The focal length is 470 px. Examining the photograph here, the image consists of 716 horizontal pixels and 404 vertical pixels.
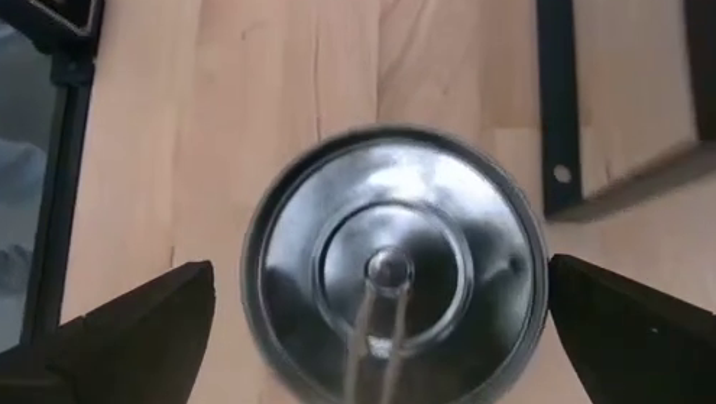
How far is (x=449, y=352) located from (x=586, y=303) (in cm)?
2.9

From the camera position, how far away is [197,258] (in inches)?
8.51

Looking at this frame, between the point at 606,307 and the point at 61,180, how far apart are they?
0.811 ft

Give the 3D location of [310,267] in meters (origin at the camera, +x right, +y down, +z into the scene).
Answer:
(-0.010, 0.014, 0.102)

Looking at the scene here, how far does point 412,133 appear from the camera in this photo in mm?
104

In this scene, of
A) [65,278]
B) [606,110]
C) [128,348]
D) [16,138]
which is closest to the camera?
[128,348]

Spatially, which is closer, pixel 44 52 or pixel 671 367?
pixel 671 367

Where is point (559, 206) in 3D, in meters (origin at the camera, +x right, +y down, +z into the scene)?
(0.077, 0.002, 0.181)

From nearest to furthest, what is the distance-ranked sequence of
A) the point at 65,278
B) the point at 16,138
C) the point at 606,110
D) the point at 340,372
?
the point at 340,372
the point at 606,110
the point at 65,278
the point at 16,138

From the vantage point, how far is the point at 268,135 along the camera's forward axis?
0.221 m

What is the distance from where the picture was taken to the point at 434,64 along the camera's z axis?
21.5 centimetres

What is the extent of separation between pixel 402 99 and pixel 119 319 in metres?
0.167

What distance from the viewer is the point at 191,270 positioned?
0.095 m

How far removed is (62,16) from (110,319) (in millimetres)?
207

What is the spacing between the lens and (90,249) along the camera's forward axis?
0.738ft

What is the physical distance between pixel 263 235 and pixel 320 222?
0.013 metres

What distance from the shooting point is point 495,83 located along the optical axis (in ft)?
0.687

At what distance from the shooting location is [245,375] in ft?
0.673

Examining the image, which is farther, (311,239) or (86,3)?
(86,3)

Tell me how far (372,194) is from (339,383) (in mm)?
40

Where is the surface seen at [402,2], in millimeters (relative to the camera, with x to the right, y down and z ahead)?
(21, -95, 222)

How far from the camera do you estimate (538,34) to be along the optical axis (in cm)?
20.9

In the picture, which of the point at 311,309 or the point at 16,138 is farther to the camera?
the point at 16,138
